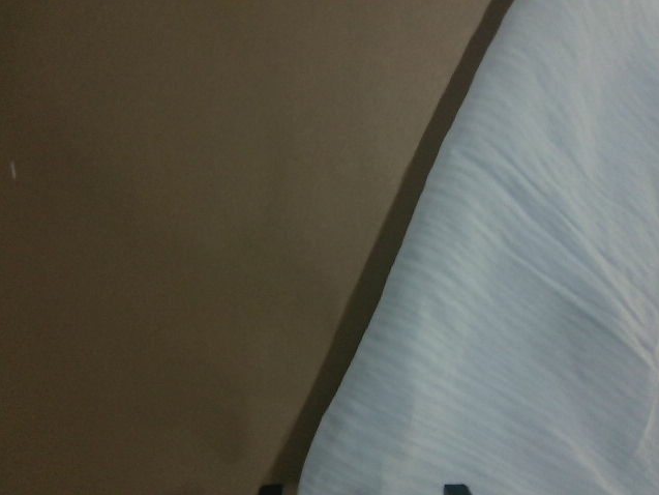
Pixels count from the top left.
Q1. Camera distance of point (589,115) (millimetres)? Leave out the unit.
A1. 234

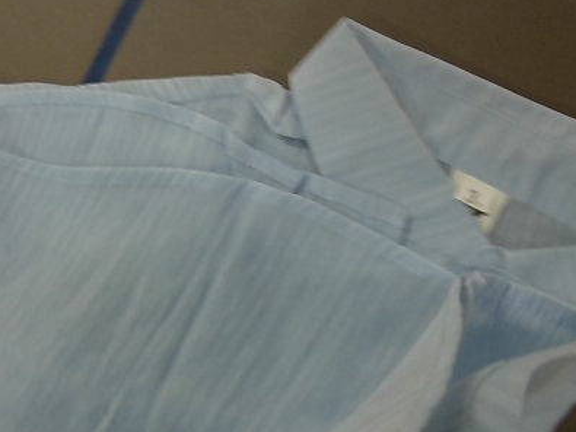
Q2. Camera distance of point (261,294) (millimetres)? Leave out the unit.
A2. 323

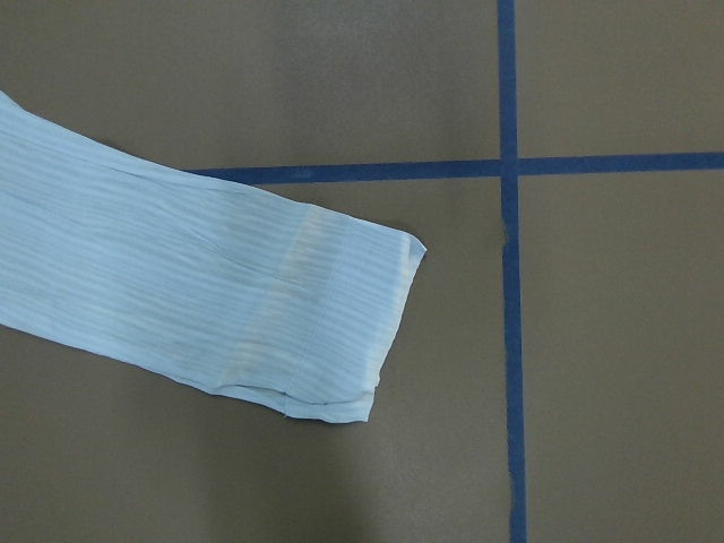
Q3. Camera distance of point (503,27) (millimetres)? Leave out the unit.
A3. 306

